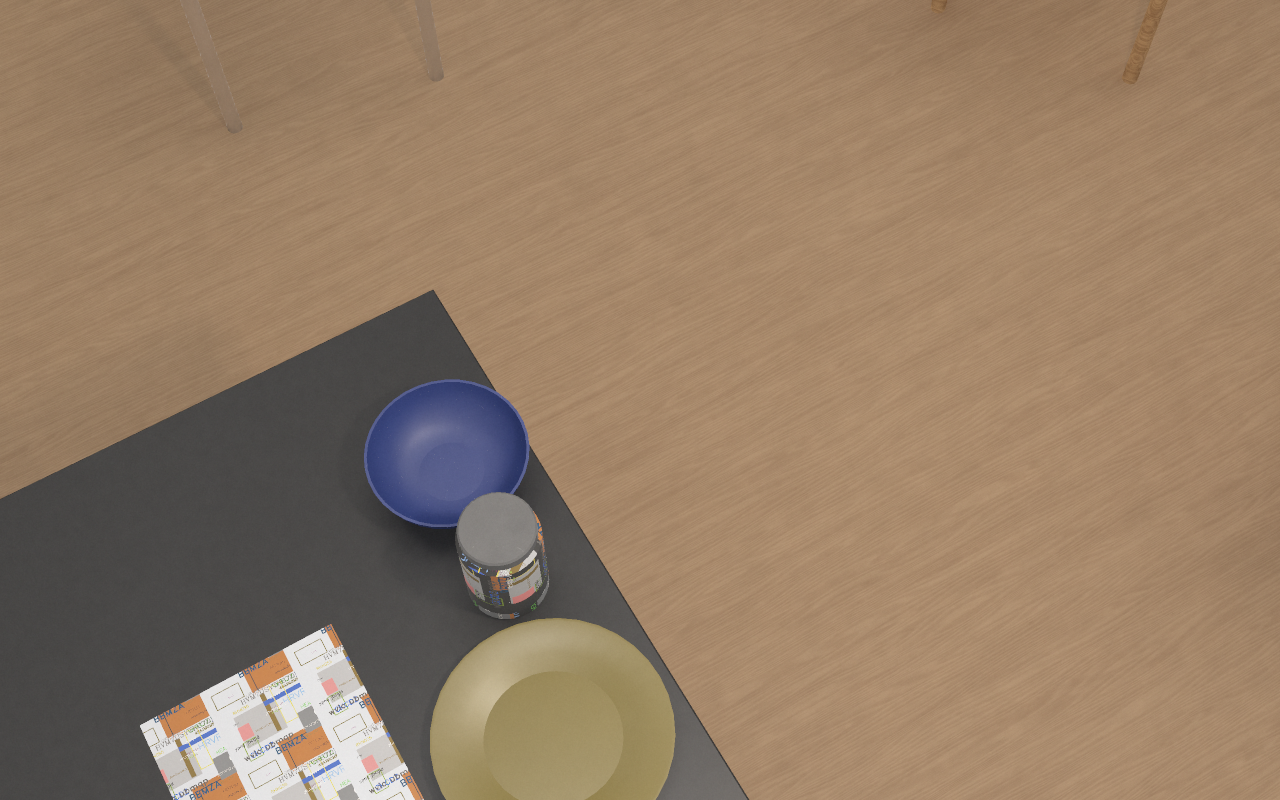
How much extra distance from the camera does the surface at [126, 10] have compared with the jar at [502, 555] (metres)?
1.60 m.
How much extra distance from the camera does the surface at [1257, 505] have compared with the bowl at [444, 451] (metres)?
0.87 m.
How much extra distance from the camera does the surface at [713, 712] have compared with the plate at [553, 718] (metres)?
0.86 m.
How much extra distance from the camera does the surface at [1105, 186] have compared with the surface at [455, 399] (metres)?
1.17 m.
